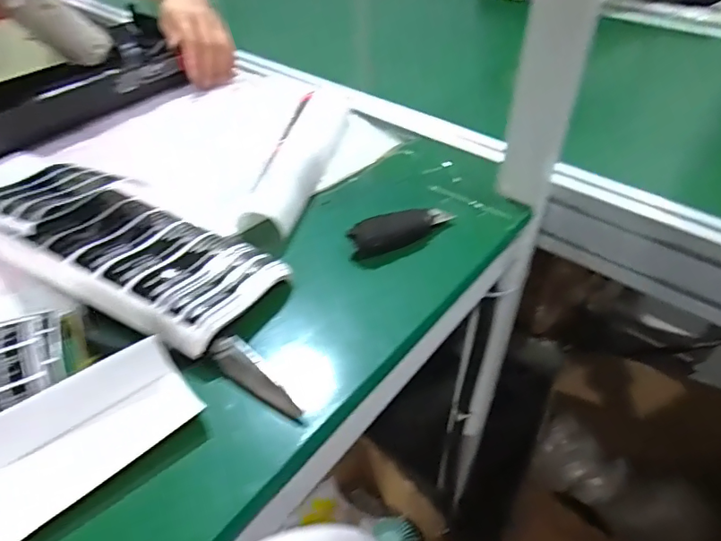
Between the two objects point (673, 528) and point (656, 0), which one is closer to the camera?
point (673, 528)

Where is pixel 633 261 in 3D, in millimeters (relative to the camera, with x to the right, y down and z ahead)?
(269, -8, 482)

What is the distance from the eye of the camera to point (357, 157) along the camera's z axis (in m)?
0.516

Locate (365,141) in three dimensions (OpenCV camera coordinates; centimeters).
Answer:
(0.6, -14.0, 54.7)

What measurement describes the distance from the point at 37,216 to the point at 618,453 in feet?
3.198

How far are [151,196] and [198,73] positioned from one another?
26.0 cm

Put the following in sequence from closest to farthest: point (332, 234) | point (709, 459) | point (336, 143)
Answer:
1. point (332, 234)
2. point (336, 143)
3. point (709, 459)

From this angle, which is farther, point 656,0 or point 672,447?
point 656,0

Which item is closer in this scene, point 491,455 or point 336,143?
point 336,143

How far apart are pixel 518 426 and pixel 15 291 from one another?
0.937 m

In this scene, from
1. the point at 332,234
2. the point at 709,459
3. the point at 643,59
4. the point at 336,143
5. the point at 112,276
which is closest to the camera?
the point at 112,276

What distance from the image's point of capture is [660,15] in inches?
38.53

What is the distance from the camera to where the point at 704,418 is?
2.659 ft

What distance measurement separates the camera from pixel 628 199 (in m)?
0.460

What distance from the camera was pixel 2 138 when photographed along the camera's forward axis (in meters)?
0.502

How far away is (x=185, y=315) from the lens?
1.081 ft

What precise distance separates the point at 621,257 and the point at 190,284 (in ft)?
1.310

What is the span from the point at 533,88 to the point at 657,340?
1.231 meters

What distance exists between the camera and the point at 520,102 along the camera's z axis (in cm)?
42.1

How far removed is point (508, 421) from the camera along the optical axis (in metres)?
1.050

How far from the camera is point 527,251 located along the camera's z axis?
52.7cm

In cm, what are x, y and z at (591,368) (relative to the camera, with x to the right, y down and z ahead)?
(43.2, 18.3, 92.1)

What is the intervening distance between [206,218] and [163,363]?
136 mm
